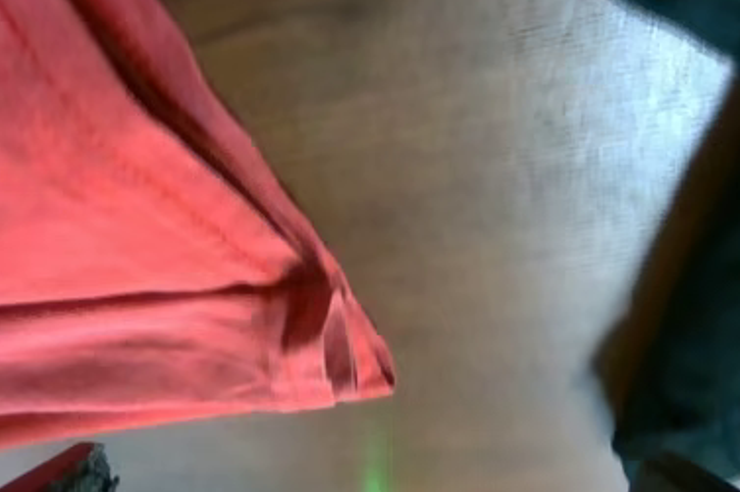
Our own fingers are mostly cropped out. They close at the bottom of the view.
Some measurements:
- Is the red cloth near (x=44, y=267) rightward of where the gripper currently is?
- no
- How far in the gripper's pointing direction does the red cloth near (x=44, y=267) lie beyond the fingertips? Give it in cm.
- 5.1 centimetres along the approach axis.
